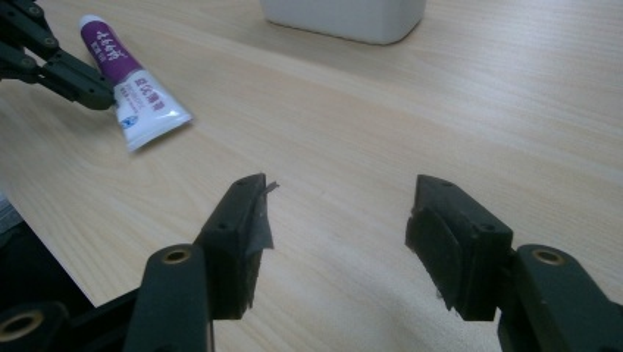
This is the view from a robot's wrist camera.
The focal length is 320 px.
The range from the camera to point <212, 40> is 29.9 centimeters.
The photo places point <229, 308> at a depth of 7.2 centimeters.
A string stretched from point <144, 257> to point <490, 233> would measure 16.4 centimeters.
